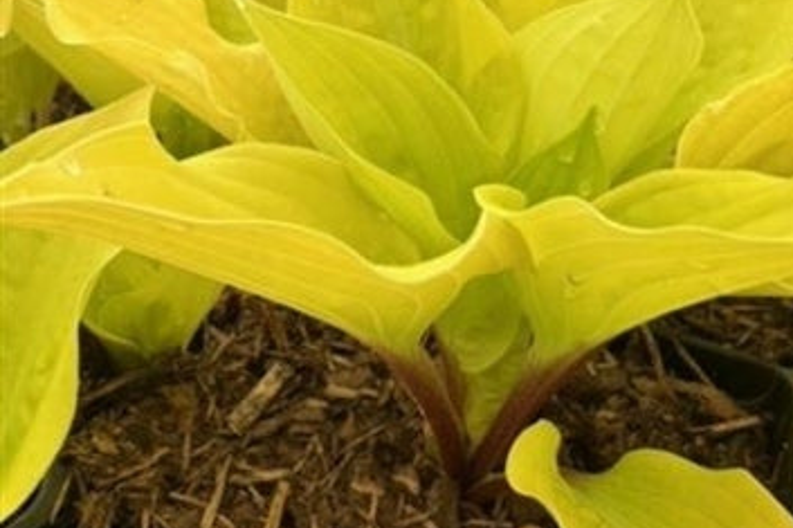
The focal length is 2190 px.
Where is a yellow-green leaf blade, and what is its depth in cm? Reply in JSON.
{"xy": [641, 515], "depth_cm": 50.5}
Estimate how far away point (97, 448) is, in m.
0.59
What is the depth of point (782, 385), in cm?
60.7
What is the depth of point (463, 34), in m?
0.54
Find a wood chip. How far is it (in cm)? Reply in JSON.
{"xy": [259, 398], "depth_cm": 60.4}
